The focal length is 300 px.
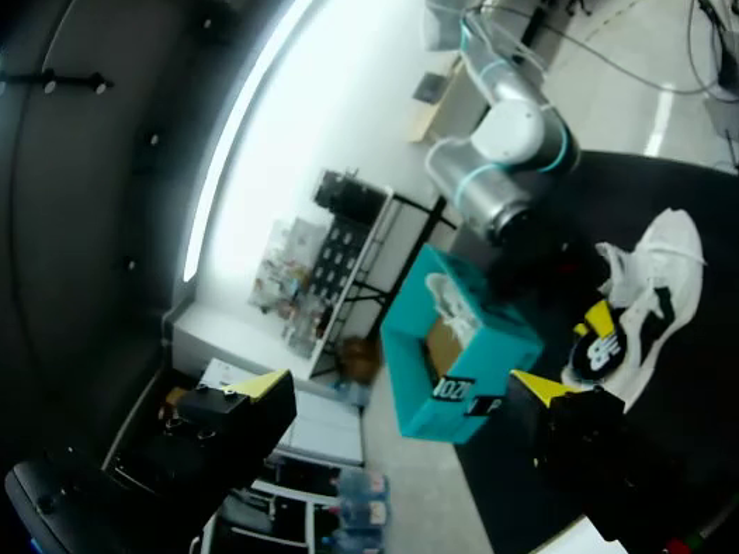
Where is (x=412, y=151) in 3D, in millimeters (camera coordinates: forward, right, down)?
(2896, 430, -1319)

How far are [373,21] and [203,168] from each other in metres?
2.32

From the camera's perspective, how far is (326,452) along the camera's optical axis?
261.5 centimetres

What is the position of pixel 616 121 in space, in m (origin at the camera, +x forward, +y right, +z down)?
(1.101, 1.417, -0.907)

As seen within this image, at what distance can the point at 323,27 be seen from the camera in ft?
7.59

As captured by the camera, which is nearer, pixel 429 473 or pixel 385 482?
pixel 429 473

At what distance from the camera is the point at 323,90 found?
8.612ft

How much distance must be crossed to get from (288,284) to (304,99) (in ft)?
6.97

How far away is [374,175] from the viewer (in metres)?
2.99

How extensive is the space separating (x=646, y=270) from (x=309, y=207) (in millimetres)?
3139

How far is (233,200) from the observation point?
3.09 metres

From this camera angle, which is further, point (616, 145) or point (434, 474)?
point (434, 474)

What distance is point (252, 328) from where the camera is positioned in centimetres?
369.0

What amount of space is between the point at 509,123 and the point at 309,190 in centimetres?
293.9

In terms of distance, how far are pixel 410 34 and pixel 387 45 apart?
30.4cm

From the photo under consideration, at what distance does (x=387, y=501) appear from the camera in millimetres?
1959

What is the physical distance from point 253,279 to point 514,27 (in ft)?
14.77

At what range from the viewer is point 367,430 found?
9.716 feet

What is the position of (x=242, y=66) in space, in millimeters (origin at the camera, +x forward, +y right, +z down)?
(2104, -1275, -1942)

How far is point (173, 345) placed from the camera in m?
3.08

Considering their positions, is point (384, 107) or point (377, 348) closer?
point (384, 107)

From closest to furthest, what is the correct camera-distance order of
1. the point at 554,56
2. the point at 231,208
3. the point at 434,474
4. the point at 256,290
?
1. the point at 434,474
2. the point at 554,56
3. the point at 231,208
4. the point at 256,290

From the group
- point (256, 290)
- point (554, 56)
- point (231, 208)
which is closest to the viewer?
point (554, 56)
